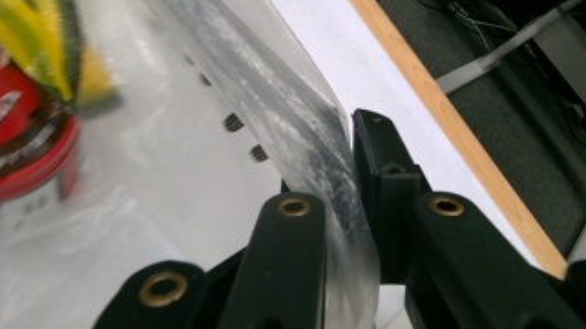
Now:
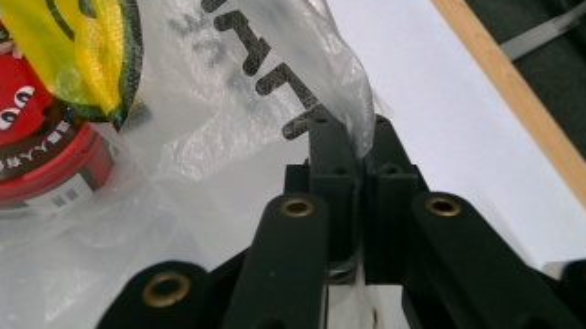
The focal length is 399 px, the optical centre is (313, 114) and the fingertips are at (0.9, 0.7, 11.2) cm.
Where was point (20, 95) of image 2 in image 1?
[4, 102]
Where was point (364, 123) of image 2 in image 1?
[344, 125]
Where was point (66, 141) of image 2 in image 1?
[47, 147]
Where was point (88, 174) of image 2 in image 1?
[61, 181]
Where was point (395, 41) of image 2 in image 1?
[344, 68]
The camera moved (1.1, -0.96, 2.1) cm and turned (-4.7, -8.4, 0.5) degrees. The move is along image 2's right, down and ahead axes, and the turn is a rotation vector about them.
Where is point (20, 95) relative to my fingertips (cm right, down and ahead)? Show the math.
In image 1: (4, 102)
Lens distortion: small
Corrected for the turn = (4, 102) rotated by (4.7, 8.4, -0.5) degrees = (87, 74)
Shift in x = 87 - 20 = 67 px
Pixels from centre = 87 - 313 = -226 px
Depth = (focal length * move right - pixels from centre * move ahead) / shift = (399 * 1.1 - (-226) * 2.1) / 67 = (438.9 - (-474.6)) / 67 = 913.5 / 67 = 13.6 cm
Right of the camera = (x - centre x) * depth / focal length = (20 - 313) * 13.6 / 399 = -10.0 cm
Down from the camera = (y - centre y) * depth / focal length = (95 - 114) * 13.6 / 399 = -0.6 cm
From the fingertips = (right, down, depth) - fingertips = (-10.0, -0.6, 13.6) - (0.9, 0.7, 11.2) = (-10.9, -1.3, 2.4) cm
If I closed now, would that point be between the fingertips? no
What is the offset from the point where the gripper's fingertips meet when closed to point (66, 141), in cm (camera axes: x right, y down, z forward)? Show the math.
In image 1: (47, 147)
Lens distortion: small
Corrected for the turn = (47, 147) rotated by (4.7, 8.4, -0.5) degrees = (125, 115)
Shift in x = 125 - 66 = 59 px
Pixels from centre = 125 - 313 = -188 px
Depth = (focal length * move right - pixels from centre * move ahead) / shift = (399 * 1.1 - (-188) * 2.1) / 59 = (438.9 - (-394.8)) / 59 = 833.7 / 59 = 14.1 cm
Right of the camera = (x - centre x) * depth / focal length = (66 - 313) * 14.1 / 399 = -8.7 cm
Down from the camera = (y - centre y) * depth / focal length = (141 - 114) * 14.1 / 399 = 1.0 cm
From the fingertips = (right, down, depth) - fingertips = (-8.7, 1.0, 14.1) - (0.9, 0.7, 11.2) = (-9.6, 0.3, 2.9) cm
If I closed now, would that point be between the fingertips? no
